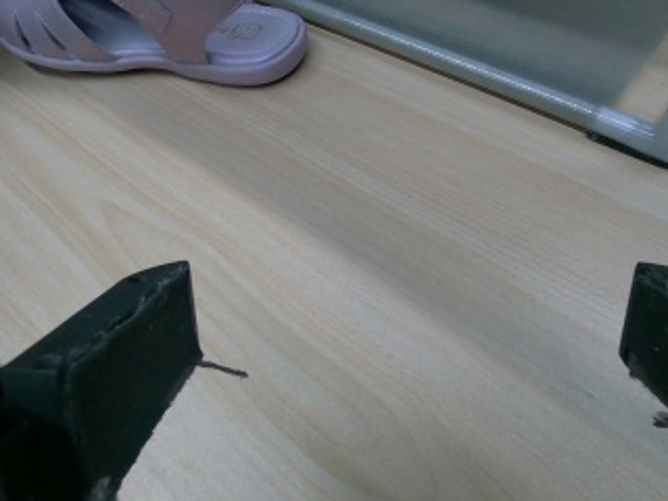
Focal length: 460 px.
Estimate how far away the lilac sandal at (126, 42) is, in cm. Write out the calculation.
Physical size ≈ 16.4 cm
Edges: (1, 42), (305, 42)
Apparent size = 305 - 1 = 304 px
Depth = focal length * physical size / apparent size = 460 * 16.4 / 304 = 24.8 cm
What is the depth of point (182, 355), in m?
0.086
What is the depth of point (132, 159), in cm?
21.0
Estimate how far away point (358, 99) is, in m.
0.220
